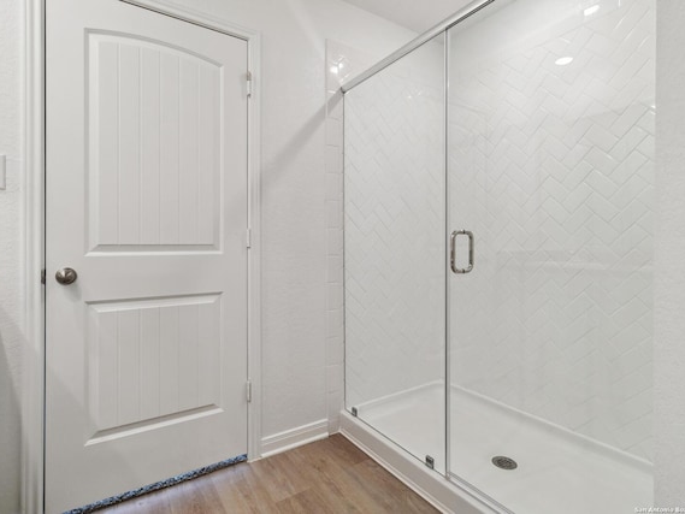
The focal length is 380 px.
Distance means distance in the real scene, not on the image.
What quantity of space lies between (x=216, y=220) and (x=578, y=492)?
6.34ft

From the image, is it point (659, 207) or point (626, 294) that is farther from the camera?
point (626, 294)

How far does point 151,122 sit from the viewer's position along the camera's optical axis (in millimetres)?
1613

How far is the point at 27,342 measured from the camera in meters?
1.41

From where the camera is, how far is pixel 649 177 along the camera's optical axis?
5.24 ft

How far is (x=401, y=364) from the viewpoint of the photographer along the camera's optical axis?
85.9 inches

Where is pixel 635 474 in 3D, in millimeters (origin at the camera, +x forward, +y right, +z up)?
(1624, 1272, -946)

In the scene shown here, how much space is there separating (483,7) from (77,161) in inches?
64.5

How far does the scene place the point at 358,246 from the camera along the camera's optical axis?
7.08 ft

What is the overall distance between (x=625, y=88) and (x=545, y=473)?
1745 millimetres

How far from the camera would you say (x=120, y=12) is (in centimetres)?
155

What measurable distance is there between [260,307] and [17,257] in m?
0.93

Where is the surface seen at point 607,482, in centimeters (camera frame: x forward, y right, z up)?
(160, 114, -96)

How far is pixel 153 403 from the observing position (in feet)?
5.38

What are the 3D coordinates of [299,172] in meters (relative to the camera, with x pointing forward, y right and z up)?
(1.99, -0.22, 0.44)

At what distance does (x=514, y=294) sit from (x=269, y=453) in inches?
61.0

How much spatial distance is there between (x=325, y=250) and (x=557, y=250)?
1212 mm

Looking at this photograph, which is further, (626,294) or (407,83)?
(407,83)

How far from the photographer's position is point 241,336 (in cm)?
184

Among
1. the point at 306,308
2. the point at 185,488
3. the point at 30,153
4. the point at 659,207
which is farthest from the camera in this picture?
the point at 306,308

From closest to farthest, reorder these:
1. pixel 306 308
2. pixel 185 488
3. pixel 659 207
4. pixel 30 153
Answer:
pixel 659 207 < pixel 30 153 < pixel 185 488 < pixel 306 308

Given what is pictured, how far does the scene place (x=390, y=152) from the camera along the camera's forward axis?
2.13 m
